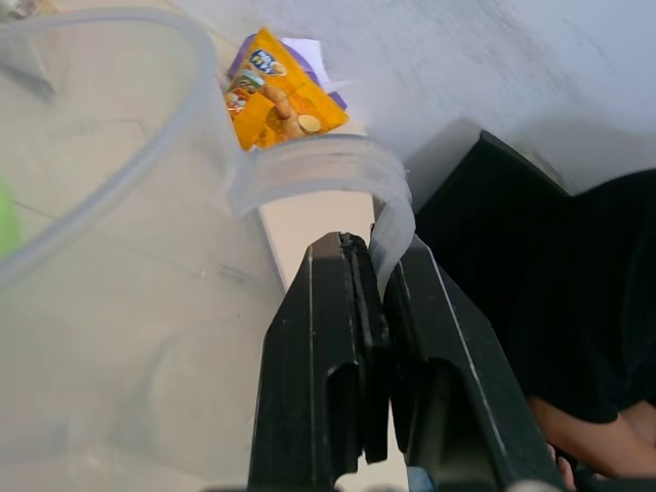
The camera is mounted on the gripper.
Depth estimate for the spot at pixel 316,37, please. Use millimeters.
631 millimeters.
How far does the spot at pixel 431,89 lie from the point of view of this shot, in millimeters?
710 millimeters.
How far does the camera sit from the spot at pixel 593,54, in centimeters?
66.3 centimeters.
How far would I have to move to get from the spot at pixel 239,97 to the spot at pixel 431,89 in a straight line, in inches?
17.6 inches.
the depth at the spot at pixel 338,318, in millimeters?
61 millimeters.
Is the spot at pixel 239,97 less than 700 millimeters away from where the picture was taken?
Yes.
